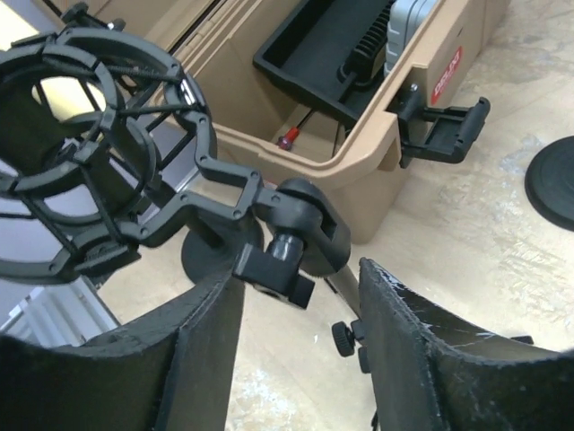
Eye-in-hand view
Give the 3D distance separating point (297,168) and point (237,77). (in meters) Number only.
0.213
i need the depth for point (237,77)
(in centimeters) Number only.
45.3
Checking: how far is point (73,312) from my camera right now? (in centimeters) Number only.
52.6
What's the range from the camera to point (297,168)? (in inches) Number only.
11.5
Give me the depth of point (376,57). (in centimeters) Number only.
45.7
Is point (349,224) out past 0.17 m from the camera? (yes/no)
Yes.
